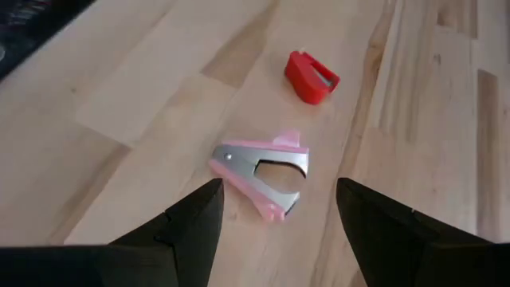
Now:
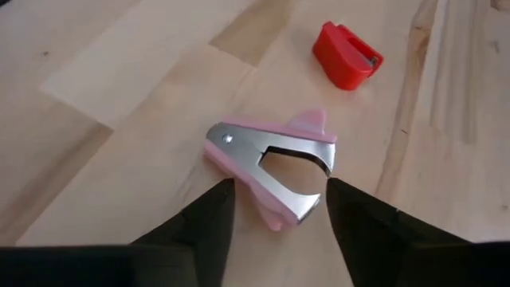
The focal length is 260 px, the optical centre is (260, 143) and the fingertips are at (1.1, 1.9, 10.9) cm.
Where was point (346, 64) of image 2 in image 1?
[309, 85]
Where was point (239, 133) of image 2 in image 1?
[236, 151]
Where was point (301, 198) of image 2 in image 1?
[286, 196]
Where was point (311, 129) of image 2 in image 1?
[289, 144]
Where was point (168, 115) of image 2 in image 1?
[172, 133]
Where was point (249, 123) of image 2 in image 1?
[243, 143]
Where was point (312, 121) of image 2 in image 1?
[290, 138]
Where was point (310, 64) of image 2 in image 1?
[283, 83]
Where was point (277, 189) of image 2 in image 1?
[268, 192]
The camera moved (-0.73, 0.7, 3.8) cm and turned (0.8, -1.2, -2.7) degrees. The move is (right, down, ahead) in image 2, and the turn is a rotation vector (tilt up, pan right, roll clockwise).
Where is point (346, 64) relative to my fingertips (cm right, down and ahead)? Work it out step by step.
In image 1: (309, 85)
Lens distortion: small
With the camera's turn undone = (309, 85) rotated by (-0.8, 1.2, 2.7) degrees = (317, 91)
Disparity in x = 317 − 346 = -29 px
Pixels from centre = 317 − 260 = 57 px
Depth = (focal length × move right − pixels from centre × move ahead) ÷ disparity = (260 × (-0.73) − 57 × 3.8) ÷ (-29) = (-189.8 − 216.6) ÷ (-29) = -406.4 ÷ (-29) = 14.0 cm
Right of the camera = (x − centre x) × depth ÷ focal length = (346 − 260) × 14.0 ÷ 260 = 4.6 cm
Down from the camera = (y − centre y) × depth ÷ focal length = (64 − 143) × 14.0 ÷ 260 = -4.3 cm
From the fingertips = (right, down, depth) − fingertips = (4.6, -4.3, 14.0) − (1.1, 1.9, 10.9) = (3.5, -6.2, 3.1) cm
Is that point where the fingertips would close? no
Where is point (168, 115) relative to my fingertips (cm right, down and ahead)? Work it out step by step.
In image 1: (172, 133)
Lens distortion: small
With the camera's turn undone = (172, 133) rotated by (-0.8, 1.2, 2.7) degrees = (179, 133)
Disparity in y = 133 − 115 = 18 px
Pixels from centre = 133 − 143 = -10 px
Depth = (focal length × move down − pixels from centre × move ahead) ÷ disparity = (260 × 0.7 − (-10) × 3.8) ÷ 18 = (182 − (-38)) ÷ 18 = 220 ÷ 18 = 12.2 cm
Right of the camera = (x − centre x) × depth ÷ focal length = (168 − 260) × 12.2 ÷ 260 = -4.3 cm
Down from the camera = (y − centre y) × depth ÷ focal length = (115 − 143) × 12.2 ÷ 260 = -1.3 cm
From the fingertips = (right, down, depth) − fingertips = (-4.3, -1.3, 12.2) − (1.1, 1.9, 10.9) = (-5.4, -3.2, 1.3) cm
Is that point where the fingertips would close? no
